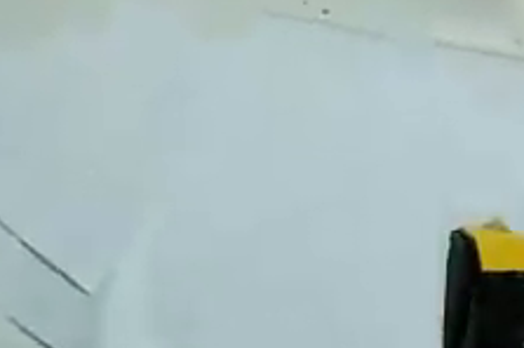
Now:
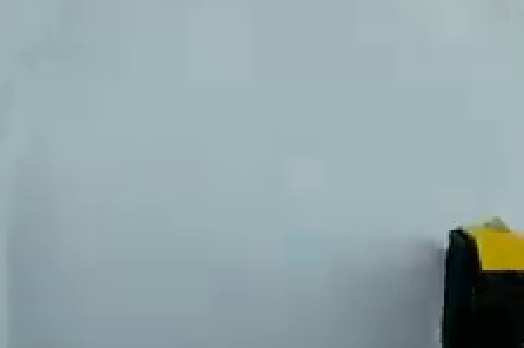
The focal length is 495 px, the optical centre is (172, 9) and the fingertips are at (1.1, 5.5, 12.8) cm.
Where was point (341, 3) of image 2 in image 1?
[366, 110]
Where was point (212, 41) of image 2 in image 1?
[270, 151]
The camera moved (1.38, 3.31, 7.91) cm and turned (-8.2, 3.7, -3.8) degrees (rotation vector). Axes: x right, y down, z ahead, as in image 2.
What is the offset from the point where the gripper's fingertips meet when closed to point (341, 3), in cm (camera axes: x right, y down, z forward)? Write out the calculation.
Match in image 1: (366, 110)
Lens distortion: too large to triangulate
Depth ≈ 24.5 cm
Right of the camera ≈ 8.7 cm
Down from the camera ≈ -0.3 cm
Offset = (right, down, depth) - fingertips = (8.7, -0.3, 24.5) - (1.1, 5.5, 12.8) = (7.6, -5.8, 11.7) cm
Would closing now pinch that exact spot? no
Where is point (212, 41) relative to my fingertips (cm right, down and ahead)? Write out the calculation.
Match in image 1: (270, 151)
Lens distortion: too large to triangulate
Depth ≈ 21.3 cm
Right of the camera = (x - centre x) * depth / focal length = (212 - 172) * 21.3 / 495 = 1.7 cm
Down from the camera = (y - centre y) * depth / focal length = (41 - 9) * 21.3 / 495 = 1.4 cm
Offset = (right, down, depth) - fingertips = (1.7, 1.4, 21.3) - (1.1, 5.5, 12.8) = (0.6, -4.1, 8.5) cm
Would closing now pinch that exact spot? no
